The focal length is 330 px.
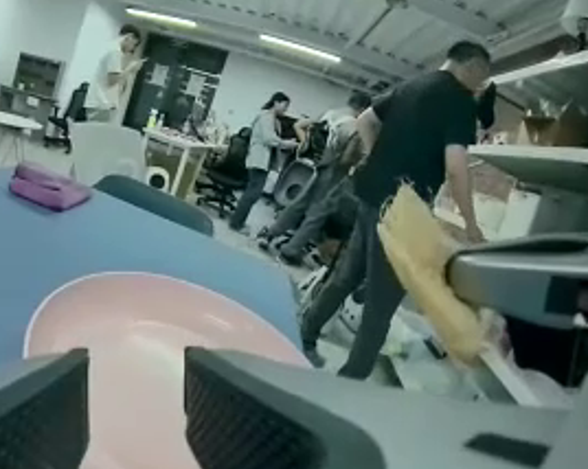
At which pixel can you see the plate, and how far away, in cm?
(159,321), 30.4 cm

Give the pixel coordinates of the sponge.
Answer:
[428, 270]

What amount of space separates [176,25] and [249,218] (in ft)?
9.910

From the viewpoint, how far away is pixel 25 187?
385 mm

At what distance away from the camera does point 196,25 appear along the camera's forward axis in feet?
13.259

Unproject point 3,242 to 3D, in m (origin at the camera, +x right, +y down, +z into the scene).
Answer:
(-0.310, 0.020, 0.270)

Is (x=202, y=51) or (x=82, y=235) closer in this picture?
(x=82, y=235)

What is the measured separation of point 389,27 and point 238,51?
208.0 centimetres

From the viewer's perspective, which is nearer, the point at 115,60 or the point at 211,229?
the point at 211,229

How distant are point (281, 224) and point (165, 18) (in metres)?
3.368

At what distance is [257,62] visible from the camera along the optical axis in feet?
15.002

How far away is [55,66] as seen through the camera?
3.211 m

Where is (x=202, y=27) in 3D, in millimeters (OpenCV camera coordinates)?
(-1065, -2945, 4105)

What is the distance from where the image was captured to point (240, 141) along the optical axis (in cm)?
408.6

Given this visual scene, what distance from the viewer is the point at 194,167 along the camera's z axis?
12.052 feet

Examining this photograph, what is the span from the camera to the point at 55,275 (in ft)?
0.927

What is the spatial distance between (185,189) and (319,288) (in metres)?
2.143

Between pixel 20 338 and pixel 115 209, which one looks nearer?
pixel 20 338

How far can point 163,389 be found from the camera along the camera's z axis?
0.785ft
